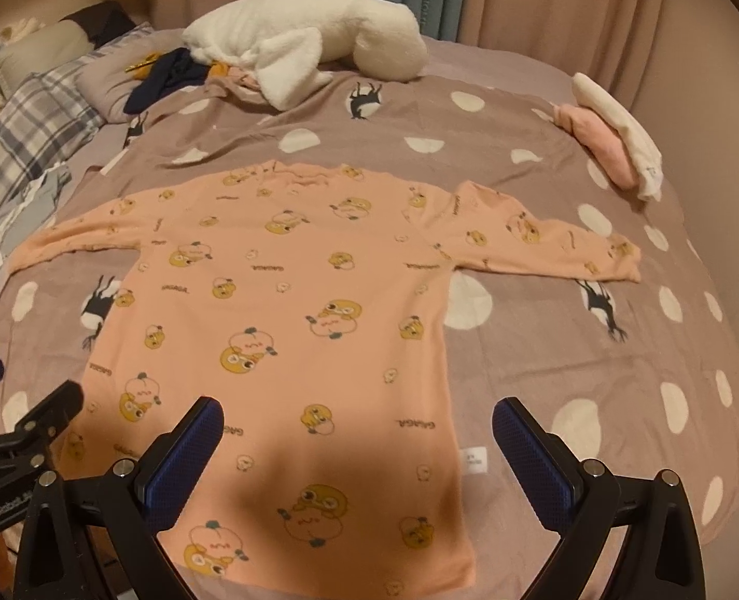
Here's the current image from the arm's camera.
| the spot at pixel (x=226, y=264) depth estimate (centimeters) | 29.9 |
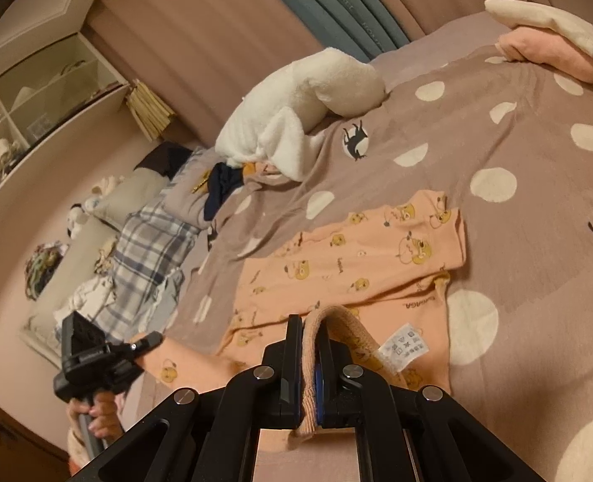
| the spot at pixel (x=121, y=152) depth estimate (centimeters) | 130.3 |
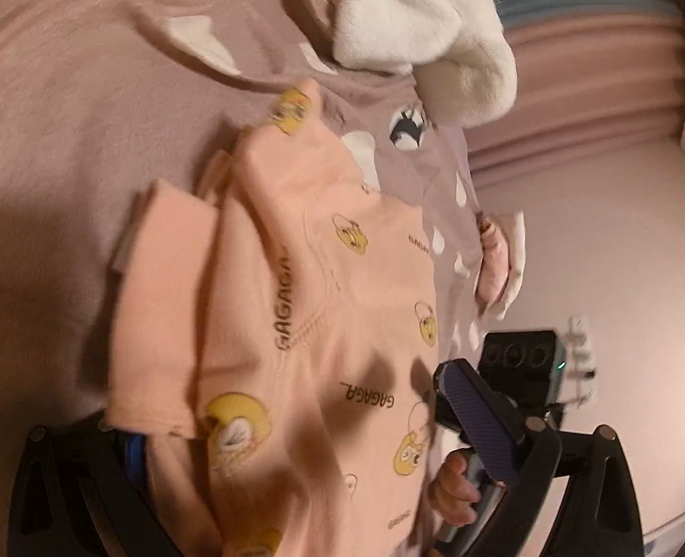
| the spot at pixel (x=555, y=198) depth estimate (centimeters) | 124.5 |
